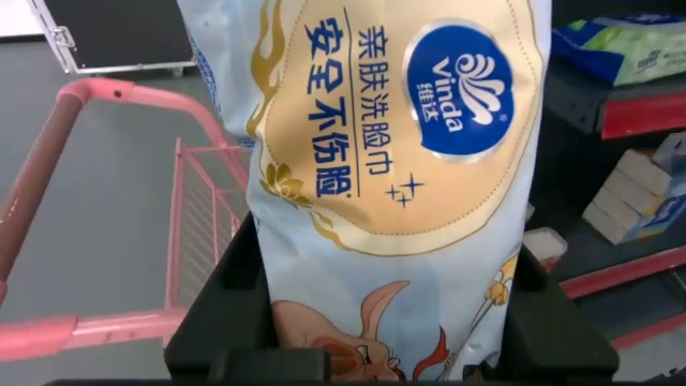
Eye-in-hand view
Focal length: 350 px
- Give me the depth of the pink cart at pixel (128,97). No need to be exact.
- The depth is 54cm.
- How far is the point at (140,227) from where the picture was taken? No need to be exact.
- Estimated at 142cm.
- Does the point at (264,145) lie farther from the camera than the point at (72,368)? Reply YES or NO.
- NO.
- Of the point at (128,246) and the point at (125,98), which one is farther from the camera?
- The point at (128,246) is the more distant one.
- camera to the point at (39,101) distance pls
No need to be exact.
- That's 196cm.
- How far does the camera sit from the point at (71,211)? No need to be exact.
- The camera is 144cm from the point at (71,211).
- Give the 3D distance separating the pink cart at pixel (128,97) and the point at (140,227). No need to be exact.
- The distance is about 104cm.
- How far apart, point to point, are the point at (39,101) and the point at (125,98)? No need to be exact.
- Best guess: 200cm.
